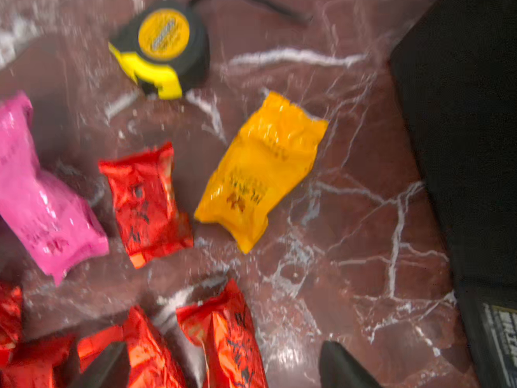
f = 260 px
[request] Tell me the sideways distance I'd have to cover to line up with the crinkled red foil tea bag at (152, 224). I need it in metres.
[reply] 0.053 metres to the left
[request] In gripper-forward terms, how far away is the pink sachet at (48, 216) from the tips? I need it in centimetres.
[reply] Roughly 9.9 centimetres
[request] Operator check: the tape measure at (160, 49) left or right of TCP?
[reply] Left
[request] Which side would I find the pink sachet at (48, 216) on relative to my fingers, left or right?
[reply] Left
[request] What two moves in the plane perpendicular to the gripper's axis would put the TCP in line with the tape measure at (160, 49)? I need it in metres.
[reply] 0.051 metres to the left and 0.098 metres up
